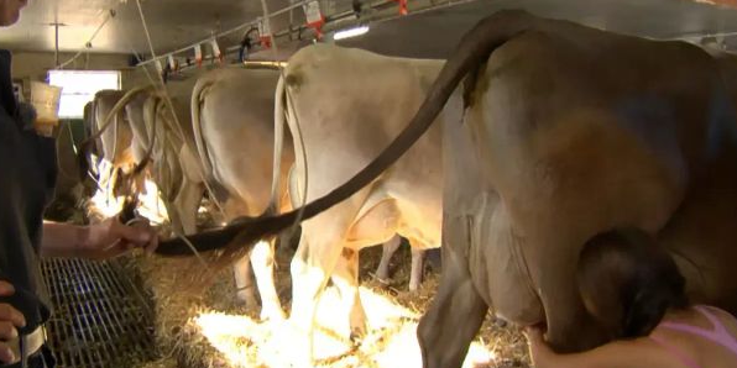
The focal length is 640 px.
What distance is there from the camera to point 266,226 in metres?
2.03

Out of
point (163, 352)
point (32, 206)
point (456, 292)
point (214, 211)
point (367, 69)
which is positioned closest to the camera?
point (32, 206)

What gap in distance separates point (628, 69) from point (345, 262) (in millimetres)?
2400

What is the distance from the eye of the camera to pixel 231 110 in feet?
14.7

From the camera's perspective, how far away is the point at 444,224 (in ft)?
8.32

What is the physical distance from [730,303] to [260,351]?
2519 mm

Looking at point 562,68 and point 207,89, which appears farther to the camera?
point 207,89

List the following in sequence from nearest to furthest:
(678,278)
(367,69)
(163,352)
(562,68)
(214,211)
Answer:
(678,278)
(562,68)
(367,69)
(163,352)
(214,211)

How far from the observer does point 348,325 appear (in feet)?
13.6

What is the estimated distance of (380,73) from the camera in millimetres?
3317

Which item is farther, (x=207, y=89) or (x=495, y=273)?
(x=207, y=89)

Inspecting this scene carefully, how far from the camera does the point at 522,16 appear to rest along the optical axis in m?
2.08

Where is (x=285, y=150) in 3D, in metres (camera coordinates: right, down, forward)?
(-0.53, -0.22, 3.98)

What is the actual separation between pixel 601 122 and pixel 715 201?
1.93 feet

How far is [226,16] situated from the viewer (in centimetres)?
977

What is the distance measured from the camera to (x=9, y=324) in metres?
0.96

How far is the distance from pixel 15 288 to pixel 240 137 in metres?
3.40

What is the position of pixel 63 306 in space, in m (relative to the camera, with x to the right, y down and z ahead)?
(-2.58, 1.04, 5.21)

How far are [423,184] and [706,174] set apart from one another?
1.44m

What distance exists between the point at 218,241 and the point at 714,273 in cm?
169

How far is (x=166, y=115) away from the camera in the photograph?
559 centimetres

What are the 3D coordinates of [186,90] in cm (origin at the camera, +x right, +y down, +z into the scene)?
(-190, -97, 645)

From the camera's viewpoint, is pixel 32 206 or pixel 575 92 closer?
pixel 32 206
